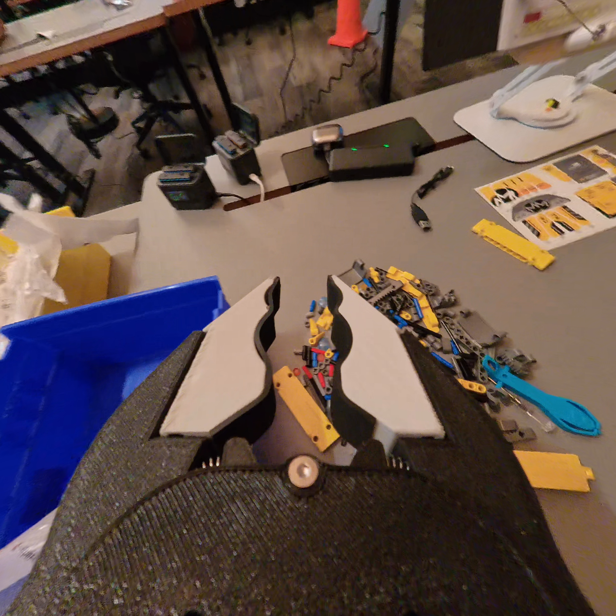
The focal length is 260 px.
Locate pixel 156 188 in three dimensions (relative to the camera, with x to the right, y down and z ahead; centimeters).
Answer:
(-28.6, -22.5, 48.9)

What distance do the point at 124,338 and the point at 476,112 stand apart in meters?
0.64

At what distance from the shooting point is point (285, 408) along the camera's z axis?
26.7 cm

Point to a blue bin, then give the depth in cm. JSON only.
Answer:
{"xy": [110, 320], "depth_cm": 25.3}

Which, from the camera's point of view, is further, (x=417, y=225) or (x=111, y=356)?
(x=417, y=225)

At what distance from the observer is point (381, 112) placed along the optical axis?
499 millimetres

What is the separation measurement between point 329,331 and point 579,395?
0.775 ft

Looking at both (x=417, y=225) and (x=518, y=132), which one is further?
(x=518, y=132)

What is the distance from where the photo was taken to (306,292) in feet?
1.09

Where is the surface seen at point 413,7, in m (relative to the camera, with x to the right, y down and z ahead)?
(1.052, -2.992, 2.571)

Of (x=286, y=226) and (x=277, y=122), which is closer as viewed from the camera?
(x=286, y=226)

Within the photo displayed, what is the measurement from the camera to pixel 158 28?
1.28m

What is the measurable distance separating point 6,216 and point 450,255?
3132 millimetres

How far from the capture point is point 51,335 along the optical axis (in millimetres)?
257

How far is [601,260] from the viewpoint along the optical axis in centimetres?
29.2

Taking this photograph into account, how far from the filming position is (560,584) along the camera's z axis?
0.136 ft

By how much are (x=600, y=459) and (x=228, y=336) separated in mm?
314

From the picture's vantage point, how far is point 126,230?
0.43 meters
